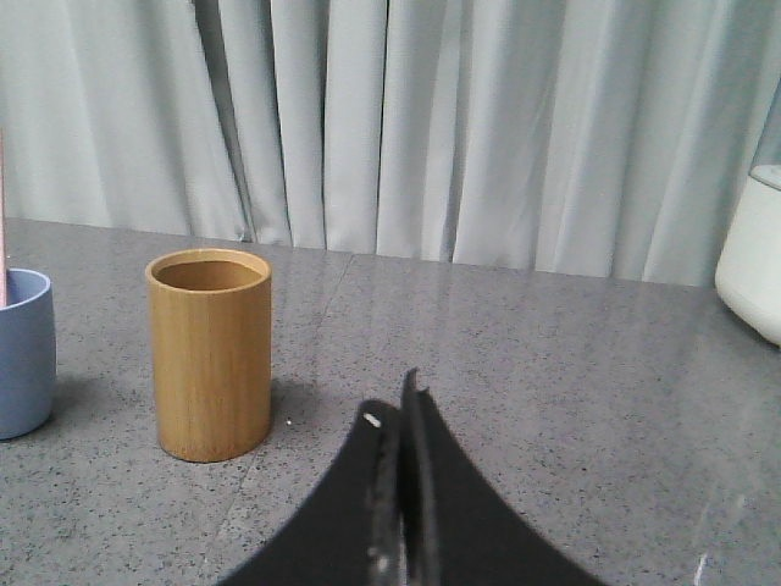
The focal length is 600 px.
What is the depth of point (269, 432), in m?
0.455
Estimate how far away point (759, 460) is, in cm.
46.5
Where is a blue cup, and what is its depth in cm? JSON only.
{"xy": [28, 348], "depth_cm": 41.0}
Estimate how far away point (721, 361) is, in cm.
61.3
